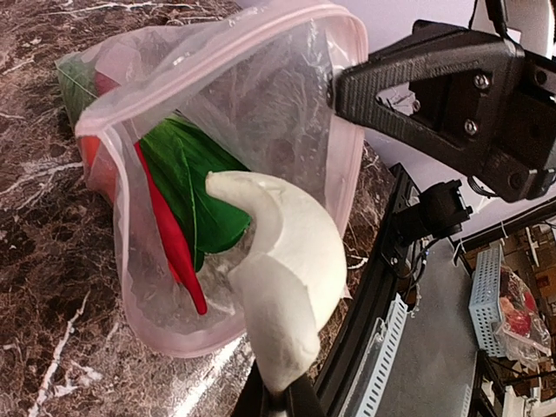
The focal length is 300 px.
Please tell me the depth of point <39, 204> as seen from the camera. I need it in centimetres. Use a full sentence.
Relative to the camera, point <39, 204> sits at a depth of 20.7 centimetres.
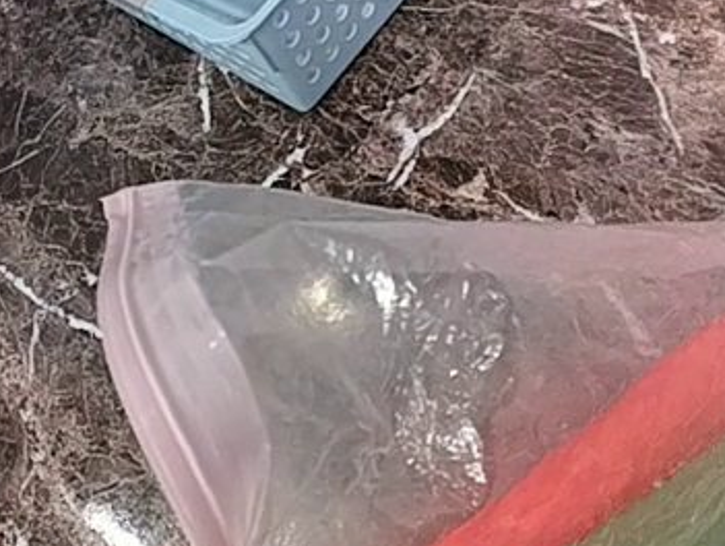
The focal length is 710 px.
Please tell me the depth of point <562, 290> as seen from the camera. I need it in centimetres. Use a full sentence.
Relative to the camera, point <562, 290> sits at a depth of 26.8 centimetres.
